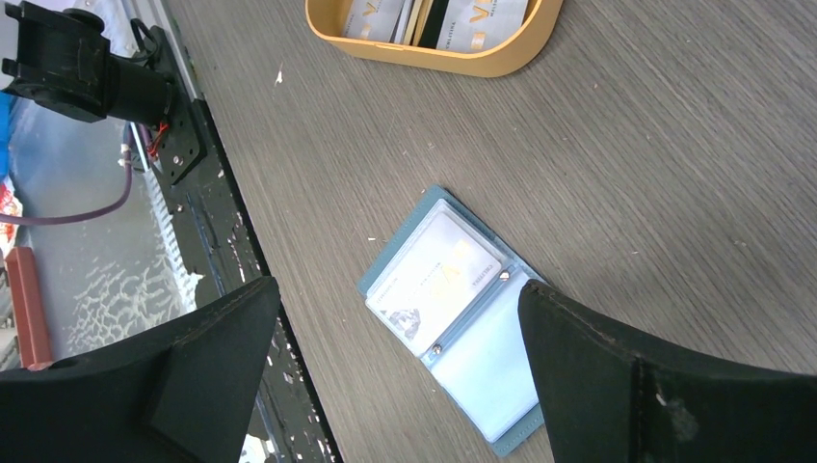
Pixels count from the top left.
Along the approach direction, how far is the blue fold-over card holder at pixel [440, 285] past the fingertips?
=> 2.9 in ahead.
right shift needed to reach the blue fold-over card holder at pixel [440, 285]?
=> yes
